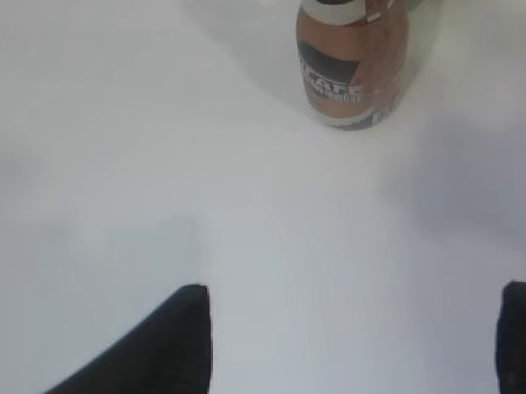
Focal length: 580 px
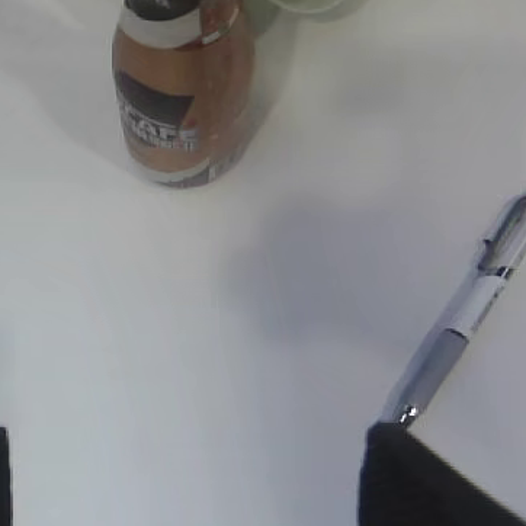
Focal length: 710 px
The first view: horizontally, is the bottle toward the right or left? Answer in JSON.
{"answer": "right"}
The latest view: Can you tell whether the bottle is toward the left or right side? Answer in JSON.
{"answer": "left"}
